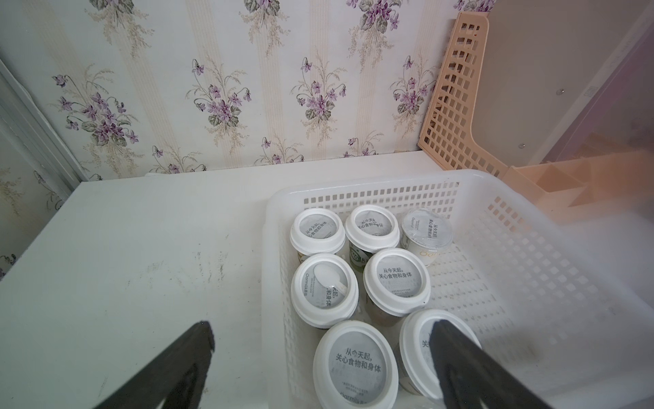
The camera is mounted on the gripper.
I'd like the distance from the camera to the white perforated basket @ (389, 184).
34.2 cm
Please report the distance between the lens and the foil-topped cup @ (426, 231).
32.1 cm
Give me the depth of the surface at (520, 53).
40.6 cm
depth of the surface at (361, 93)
53.3 cm
